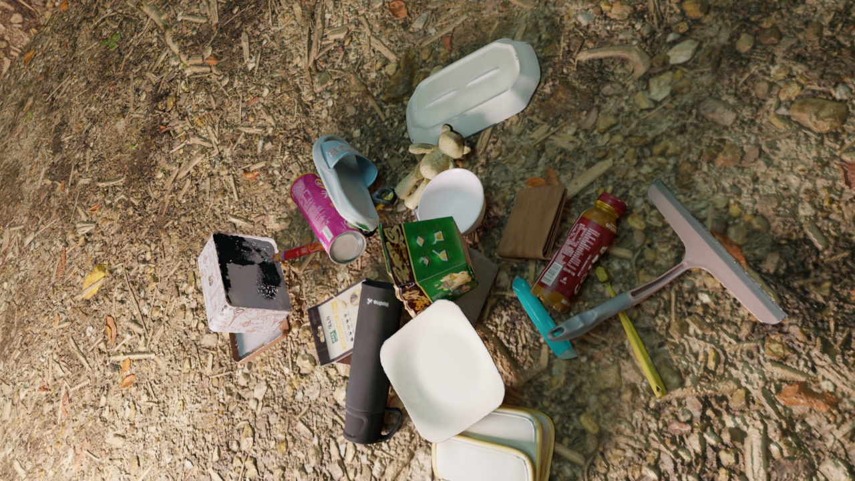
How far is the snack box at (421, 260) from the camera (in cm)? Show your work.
Edge pixels: (380, 223), (416, 315)
Physical size across the view ~ 13.7 cm
Apparent size = sqrt((416 - 380)**2 + (315 - 223)**2) = 99 px
Focal length ~ 610 px
Depth = focal length * physical size / apparent size = 610 * 13.7 / 99 = 84.4 cm
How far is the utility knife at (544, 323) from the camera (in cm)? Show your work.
Edge pixels: (513, 280), (570, 359)
Physical size across the view ~ 14.0 cm
Apparent size = sqrt((570 - 513)**2 + (359 - 280)**2) = 97 px
Depth = focal length * physical size / apparent size = 610 * 14.0 / 97 = 88.0 cm
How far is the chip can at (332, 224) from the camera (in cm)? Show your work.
Edge pixels: (295, 179), (356, 259)
Physical size across the view ~ 18.2 cm
Apparent size = sqrt((356 - 295)**2 + (259 - 179)**2) = 101 px
Depth = focal length * physical size / apparent size = 610 * 18.2 / 101 = 109.9 cm
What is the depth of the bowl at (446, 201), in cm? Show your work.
Edge pixels: (424, 189), (485, 209)
Physical size across the view ~ 10.4 cm
Apparent size = sqrt((485 - 424)**2 + (209 - 189)**2) = 64 px
Depth = focal length * physical size / apparent size = 610 * 10.4 / 64 = 99.1 cm
